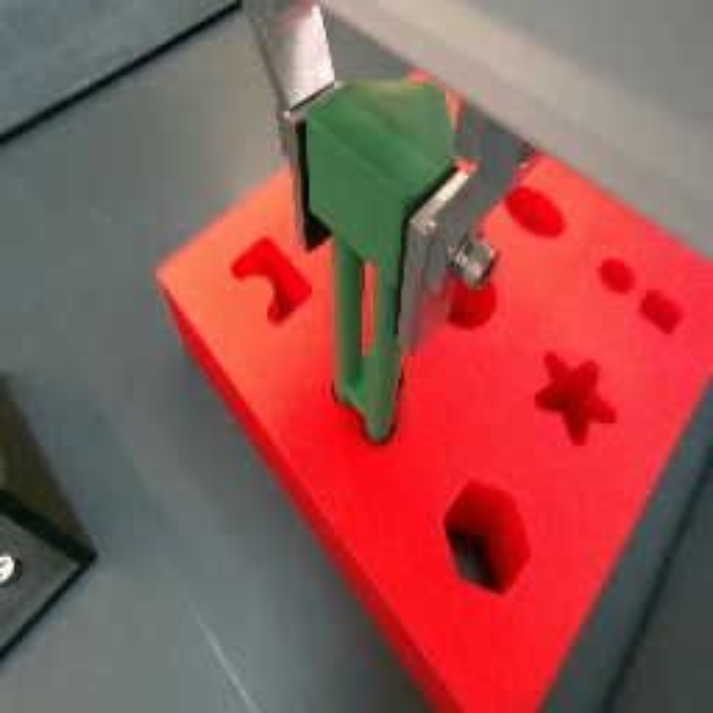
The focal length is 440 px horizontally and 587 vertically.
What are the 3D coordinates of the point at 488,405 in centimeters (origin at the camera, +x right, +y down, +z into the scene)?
(6.6, 1.7, 20.3)

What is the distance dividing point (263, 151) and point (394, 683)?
297 mm

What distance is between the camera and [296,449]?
0.192 metres

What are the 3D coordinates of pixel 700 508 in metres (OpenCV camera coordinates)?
(0.180, 0.058, 0.220)

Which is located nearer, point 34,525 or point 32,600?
point 34,525

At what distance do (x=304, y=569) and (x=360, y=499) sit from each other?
0.058 metres

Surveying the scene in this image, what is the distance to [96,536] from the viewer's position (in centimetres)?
22.6

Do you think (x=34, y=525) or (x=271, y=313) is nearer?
(x=34, y=525)

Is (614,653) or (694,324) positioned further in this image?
(694,324)

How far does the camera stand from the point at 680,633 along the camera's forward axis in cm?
19.0

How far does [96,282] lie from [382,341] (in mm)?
234

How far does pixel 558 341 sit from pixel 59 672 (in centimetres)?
26.7

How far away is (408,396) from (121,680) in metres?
0.166

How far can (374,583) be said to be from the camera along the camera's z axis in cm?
16.9

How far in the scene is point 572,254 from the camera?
241mm

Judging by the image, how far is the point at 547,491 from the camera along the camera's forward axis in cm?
18.6

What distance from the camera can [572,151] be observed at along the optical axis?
6.9cm

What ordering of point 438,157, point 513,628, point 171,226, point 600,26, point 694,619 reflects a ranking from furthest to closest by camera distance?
1. point 171,226
2. point 694,619
3. point 513,628
4. point 438,157
5. point 600,26

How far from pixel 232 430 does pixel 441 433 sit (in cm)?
12.2

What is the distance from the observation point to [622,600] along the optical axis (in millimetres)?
209

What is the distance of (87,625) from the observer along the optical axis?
0.684 feet

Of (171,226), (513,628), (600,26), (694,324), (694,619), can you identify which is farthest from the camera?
(171,226)

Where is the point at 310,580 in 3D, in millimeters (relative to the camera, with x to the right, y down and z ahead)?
(-19, 85, 218)
